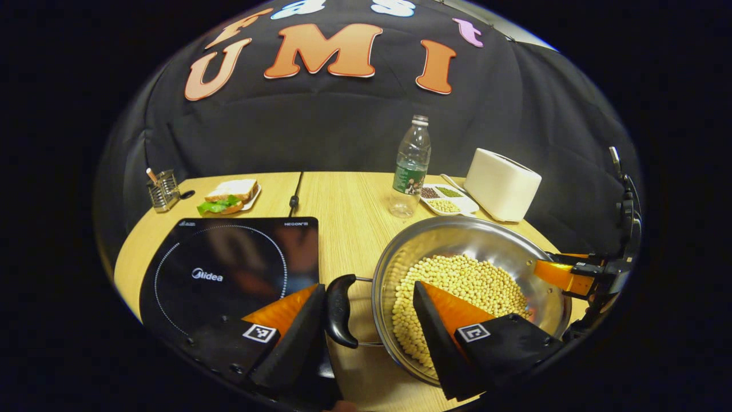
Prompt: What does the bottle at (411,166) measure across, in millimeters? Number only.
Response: 55

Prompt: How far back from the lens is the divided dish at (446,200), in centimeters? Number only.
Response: 40.9

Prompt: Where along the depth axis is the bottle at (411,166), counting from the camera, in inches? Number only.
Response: 11.8

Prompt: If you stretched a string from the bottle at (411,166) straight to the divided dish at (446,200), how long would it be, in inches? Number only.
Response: 6.8

